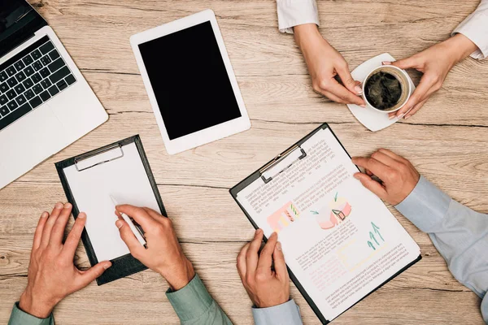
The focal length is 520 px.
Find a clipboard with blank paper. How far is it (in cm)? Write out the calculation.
Pixel: (98, 203)
Opposite edges: (109, 145), (109, 281)
Apparent span = 281 - 145 = 136 px
Real span ≈ 26.1 cm
Depth = focal length * real span / apparent span = 520 * 26.1 / 136 = 99.8 cm
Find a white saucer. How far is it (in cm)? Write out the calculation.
Pixel: (369, 112)
Opposite edges: (372, 58), (372, 130)
Apparent span = 130 - 58 = 72 px
Real span ≈ 13.7 cm
Depth = focal length * real span / apparent span = 520 * 13.7 / 72 = 98.9 cm
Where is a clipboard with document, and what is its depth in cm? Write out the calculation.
Pixel: (325, 224)
Opposite edges: (276, 156), (376, 289)
Apparent span = sqrt((376 - 276)^2 + (289 - 156)^2) = 166 px
Real span ≈ 31.7 cm
Depth = focal length * real span / apparent span = 520 * 31.7 / 166 = 99.3 cm
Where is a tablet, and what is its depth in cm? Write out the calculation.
Pixel: (190, 81)
Opposite edges: (171, 23), (210, 141)
Apparent span = sqrt((210 - 171)^2 + (141 - 23)^2) = 124 px
Real span ≈ 23.6 cm
Depth = focal length * real span / apparent span = 520 * 23.6 / 124 = 99.0 cm
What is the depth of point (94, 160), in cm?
99.6
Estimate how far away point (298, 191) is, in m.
0.994
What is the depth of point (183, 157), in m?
1.004
